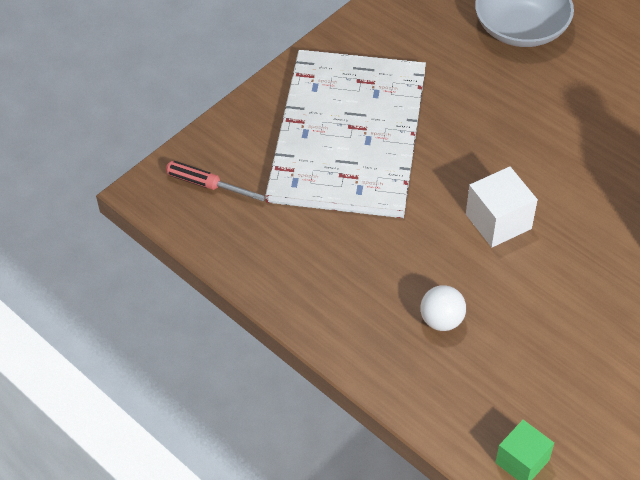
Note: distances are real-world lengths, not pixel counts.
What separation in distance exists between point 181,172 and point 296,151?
0.11m

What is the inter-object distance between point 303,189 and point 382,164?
8.1 cm

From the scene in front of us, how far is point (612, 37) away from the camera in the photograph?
1346 mm

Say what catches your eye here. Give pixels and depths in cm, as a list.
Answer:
- book (348, 134): 125.6 cm
- cube (501, 206): 116.0 cm

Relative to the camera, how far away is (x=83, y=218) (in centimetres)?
225.5

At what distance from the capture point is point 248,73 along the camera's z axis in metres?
2.46

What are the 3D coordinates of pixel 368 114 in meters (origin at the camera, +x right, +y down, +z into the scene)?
(0.048, -0.124, 1.272)

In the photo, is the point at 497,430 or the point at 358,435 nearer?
the point at 497,430

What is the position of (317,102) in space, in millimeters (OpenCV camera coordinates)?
(-2, -137, 1282)

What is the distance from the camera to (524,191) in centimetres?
117.0

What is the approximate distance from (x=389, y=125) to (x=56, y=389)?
32.42 inches

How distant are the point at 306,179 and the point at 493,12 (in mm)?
302

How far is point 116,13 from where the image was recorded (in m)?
2.56

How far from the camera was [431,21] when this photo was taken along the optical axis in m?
1.36

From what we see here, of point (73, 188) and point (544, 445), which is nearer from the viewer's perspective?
point (544, 445)

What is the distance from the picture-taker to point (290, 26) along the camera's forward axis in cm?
252.9

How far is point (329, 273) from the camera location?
1174 mm

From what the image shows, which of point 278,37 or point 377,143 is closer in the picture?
point 377,143
